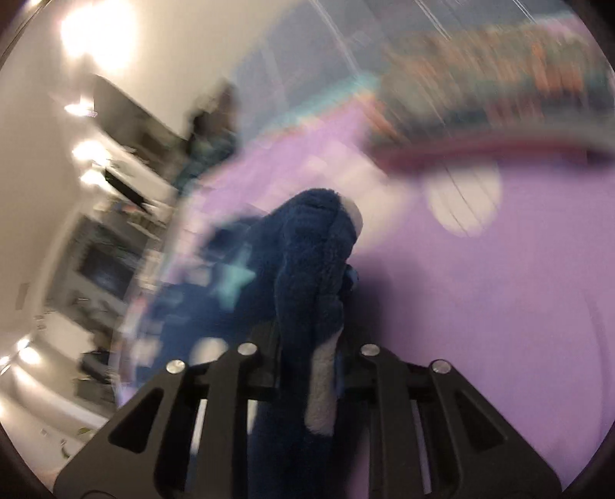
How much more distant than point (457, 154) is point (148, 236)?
Estimated 368.4 centimeters.
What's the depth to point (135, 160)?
About 234.0 centimeters from the camera.
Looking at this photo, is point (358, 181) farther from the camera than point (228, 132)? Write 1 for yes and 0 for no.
0
